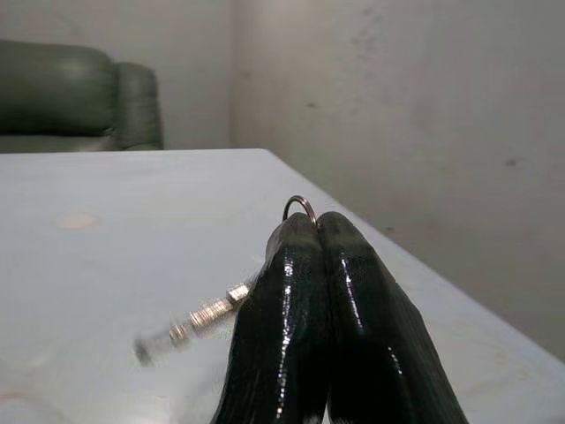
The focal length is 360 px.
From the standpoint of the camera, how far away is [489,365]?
0.864 ft

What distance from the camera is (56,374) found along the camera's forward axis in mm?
230

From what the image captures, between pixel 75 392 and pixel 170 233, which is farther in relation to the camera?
pixel 170 233

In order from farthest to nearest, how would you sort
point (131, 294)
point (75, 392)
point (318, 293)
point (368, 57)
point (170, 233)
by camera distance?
point (368, 57), point (170, 233), point (131, 294), point (75, 392), point (318, 293)

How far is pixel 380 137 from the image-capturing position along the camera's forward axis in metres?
0.766

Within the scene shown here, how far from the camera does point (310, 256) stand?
7.1cm

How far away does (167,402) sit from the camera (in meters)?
0.215

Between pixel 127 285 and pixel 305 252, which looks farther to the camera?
pixel 127 285

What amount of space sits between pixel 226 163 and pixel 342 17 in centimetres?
43.1

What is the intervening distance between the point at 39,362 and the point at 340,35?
835 mm

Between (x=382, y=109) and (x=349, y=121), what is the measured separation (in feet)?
0.278

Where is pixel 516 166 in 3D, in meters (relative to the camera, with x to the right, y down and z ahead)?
(0.286, -0.053, 0.440)

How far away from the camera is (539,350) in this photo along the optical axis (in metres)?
0.294

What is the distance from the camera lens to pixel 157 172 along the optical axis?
2.580 ft

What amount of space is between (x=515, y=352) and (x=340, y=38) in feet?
2.474

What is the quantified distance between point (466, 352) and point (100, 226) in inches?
16.27

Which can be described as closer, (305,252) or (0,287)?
(305,252)

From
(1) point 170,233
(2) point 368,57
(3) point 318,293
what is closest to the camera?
(3) point 318,293

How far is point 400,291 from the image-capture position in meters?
0.068

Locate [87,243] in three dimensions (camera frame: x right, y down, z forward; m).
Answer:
(-0.221, 0.038, 0.403)

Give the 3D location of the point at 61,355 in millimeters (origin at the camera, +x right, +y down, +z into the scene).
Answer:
(-153, 100, 246)

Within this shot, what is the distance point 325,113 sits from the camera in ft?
2.915

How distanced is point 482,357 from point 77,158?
90.7 cm
